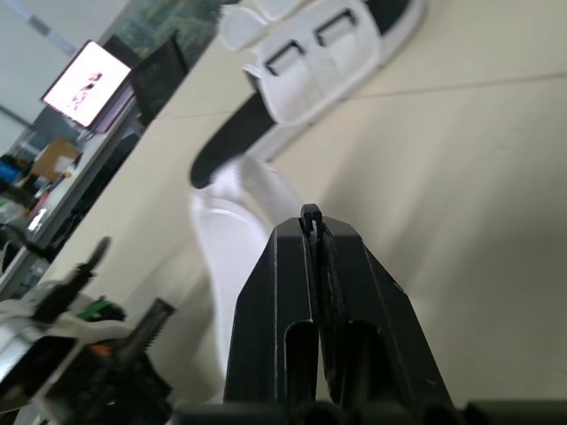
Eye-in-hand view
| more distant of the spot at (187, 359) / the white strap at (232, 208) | The spot at (187, 359) |
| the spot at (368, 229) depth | 19 cm |
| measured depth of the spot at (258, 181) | 12 cm |
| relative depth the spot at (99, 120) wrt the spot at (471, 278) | 124 cm |
